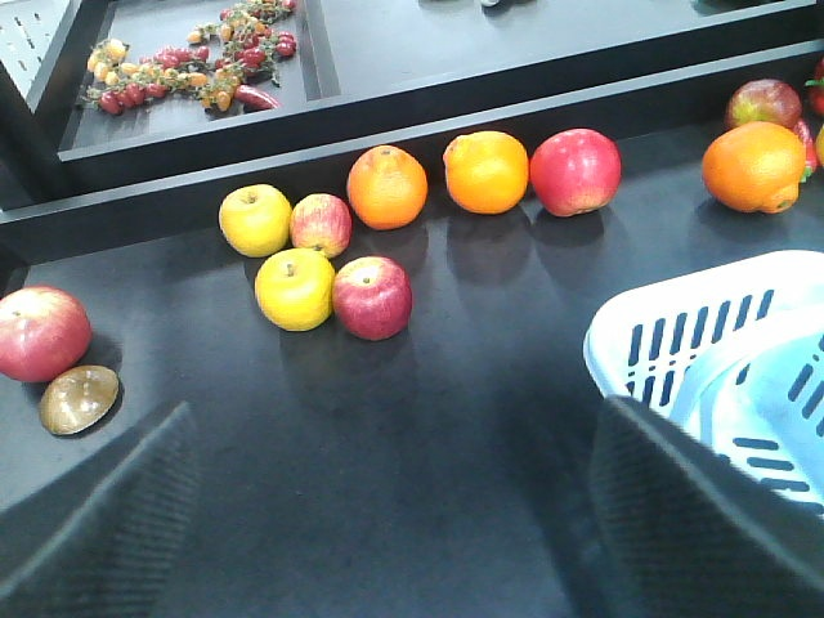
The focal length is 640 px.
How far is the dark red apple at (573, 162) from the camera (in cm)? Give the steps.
True span ~ 8.4 cm
Edge pixels: (565, 132), (587, 210)
Span in pixels = sqrt((587 - 565)**2 + (210 - 132)**2) = 81 px
Depth = focal length * true span / span in pixels = 640 * 8.4 / 81 = 66.4 cm
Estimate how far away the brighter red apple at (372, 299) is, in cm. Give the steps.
True span ~ 8.0 cm
Edge pixels: (372, 256), (372, 340)
Span in pixels = 340 - 256 = 84 px
Depth = focal length * true span / span in pixels = 640 * 8.0 / 84 = 61.0 cm
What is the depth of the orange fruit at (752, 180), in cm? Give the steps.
True span ~ 8.9 cm
Edge pixels: (751, 212), (755, 122)
Span in pixels = sqrt((755 - 751)**2 + (212 - 122)**2) = 90 px
Depth = focal length * true span / span in pixels = 640 * 8.9 / 90 = 63.3 cm
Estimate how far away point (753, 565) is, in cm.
7.4
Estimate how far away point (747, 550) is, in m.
0.07
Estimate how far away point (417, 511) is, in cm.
49.8
